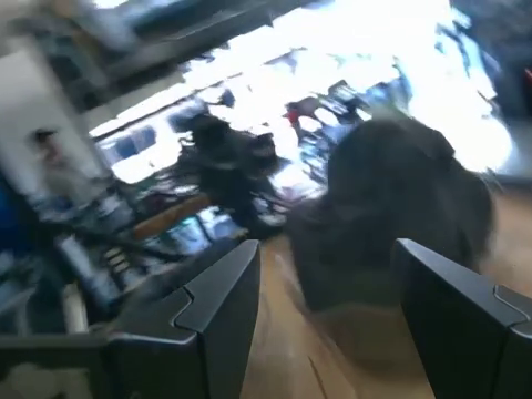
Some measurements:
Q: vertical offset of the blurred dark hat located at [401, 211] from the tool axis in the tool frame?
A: down: 5.4 cm
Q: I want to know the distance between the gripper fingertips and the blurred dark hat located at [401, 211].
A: 19.5 cm
